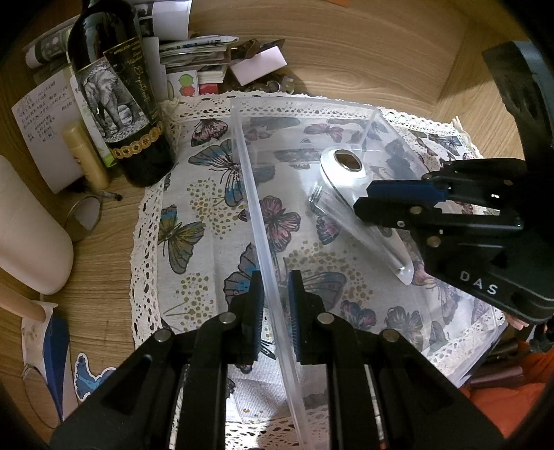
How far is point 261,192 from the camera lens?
205mm

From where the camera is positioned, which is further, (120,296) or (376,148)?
(376,148)

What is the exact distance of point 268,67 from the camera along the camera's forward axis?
0.229 metres

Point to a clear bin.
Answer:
[262, 221]

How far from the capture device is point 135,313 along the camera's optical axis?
13.6 cm

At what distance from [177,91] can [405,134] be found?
1.206 ft

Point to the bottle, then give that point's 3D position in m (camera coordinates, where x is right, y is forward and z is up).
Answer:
(118, 93), at (-0.132, 0.115, 0.108)

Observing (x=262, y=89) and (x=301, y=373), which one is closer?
(x=301, y=373)

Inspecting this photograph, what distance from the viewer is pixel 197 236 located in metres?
0.176

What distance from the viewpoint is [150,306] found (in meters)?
0.139

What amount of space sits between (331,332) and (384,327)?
11.5cm

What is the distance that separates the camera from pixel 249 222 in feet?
0.617

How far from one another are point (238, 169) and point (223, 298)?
13.4cm

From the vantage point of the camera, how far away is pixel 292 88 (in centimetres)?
26.9

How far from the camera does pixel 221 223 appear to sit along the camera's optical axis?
18.5 cm

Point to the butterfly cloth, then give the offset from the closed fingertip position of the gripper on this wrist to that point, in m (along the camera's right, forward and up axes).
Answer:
(194, 207), offset (-0.078, 0.061, 0.050)

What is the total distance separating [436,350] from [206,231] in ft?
0.812

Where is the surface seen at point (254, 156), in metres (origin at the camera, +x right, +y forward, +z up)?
(-0.025, 0.222, 0.072)

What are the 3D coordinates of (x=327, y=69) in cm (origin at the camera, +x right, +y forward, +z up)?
(9.0, 30.3, 27.7)

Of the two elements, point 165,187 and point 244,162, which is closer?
point 244,162
